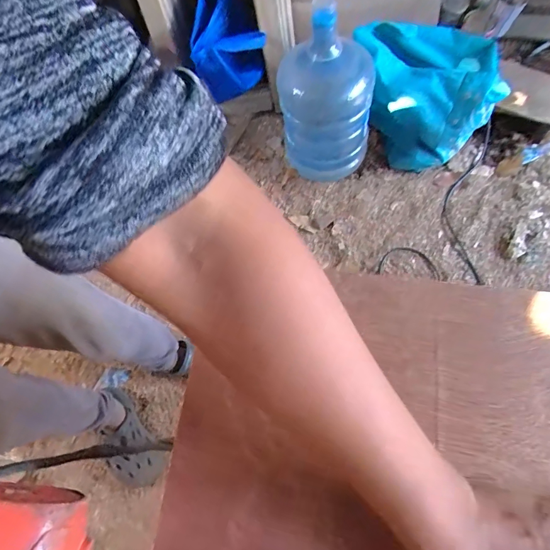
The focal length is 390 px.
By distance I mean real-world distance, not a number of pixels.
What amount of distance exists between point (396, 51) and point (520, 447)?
1.171 meters

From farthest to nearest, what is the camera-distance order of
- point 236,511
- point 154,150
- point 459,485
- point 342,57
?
point 342,57, point 236,511, point 459,485, point 154,150

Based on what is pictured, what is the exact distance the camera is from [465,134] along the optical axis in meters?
1.077

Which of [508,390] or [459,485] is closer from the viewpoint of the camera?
[459,485]

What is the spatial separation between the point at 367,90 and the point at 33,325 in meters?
0.924

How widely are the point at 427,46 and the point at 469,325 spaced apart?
1.025 meters

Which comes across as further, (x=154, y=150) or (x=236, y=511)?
(x=236, y=511)

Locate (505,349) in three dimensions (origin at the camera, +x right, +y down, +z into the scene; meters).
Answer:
(0.186, 0.060, 0.315)

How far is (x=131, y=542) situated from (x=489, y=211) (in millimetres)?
1306

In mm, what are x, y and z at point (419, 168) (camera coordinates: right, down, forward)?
(445, -329, 1204)

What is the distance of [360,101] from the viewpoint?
1.002 m

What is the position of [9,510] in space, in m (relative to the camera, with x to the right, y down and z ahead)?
(-0.136, 0.120, 0.200)

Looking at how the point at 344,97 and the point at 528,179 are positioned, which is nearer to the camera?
the point at 344,97

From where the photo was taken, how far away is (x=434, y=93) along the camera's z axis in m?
1.052

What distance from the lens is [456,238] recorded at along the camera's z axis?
1166 millimetres

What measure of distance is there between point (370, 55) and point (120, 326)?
38.54 inches

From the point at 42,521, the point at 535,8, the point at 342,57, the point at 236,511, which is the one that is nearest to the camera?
the point at 42,521

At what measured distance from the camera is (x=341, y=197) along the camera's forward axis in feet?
4.043

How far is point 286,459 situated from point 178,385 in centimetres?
90.2

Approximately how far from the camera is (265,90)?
1384 millimetres

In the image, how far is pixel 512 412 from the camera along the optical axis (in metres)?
0.298

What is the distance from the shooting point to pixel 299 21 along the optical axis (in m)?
1.423

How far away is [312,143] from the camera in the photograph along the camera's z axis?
1168mm
